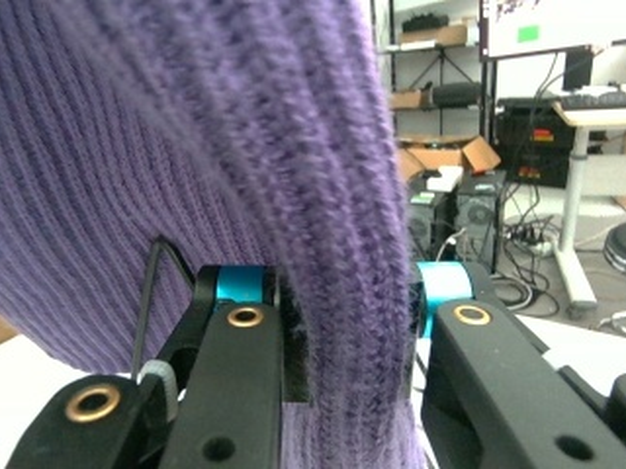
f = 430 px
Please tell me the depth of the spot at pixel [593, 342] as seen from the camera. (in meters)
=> 0.364 meters.
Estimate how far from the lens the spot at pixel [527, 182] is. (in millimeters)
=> 2608 millimeters from the camera.
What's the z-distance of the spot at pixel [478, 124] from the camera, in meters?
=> 2.851 meters, roughly.
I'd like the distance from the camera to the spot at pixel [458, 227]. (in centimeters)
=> Looks like 164.6 centimeters.
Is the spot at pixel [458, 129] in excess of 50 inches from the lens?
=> Yes
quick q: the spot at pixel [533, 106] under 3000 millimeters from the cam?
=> Yes
